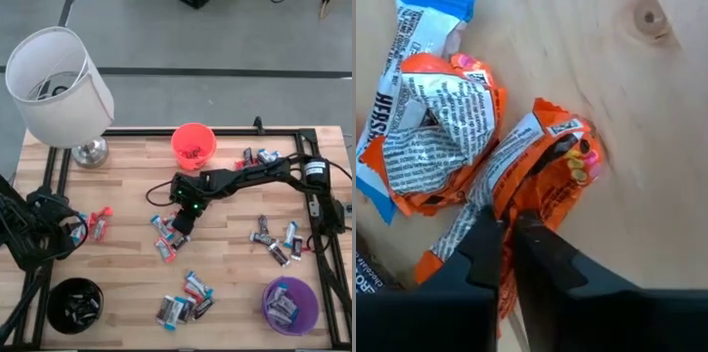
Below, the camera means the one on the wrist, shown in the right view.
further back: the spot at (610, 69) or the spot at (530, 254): the spot at (610, 69)
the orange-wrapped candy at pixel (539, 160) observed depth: 3.8 inches
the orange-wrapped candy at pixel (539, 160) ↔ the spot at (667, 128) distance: 1.6 inches
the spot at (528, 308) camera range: 3.2 inches
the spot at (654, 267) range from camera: 4.2 inches
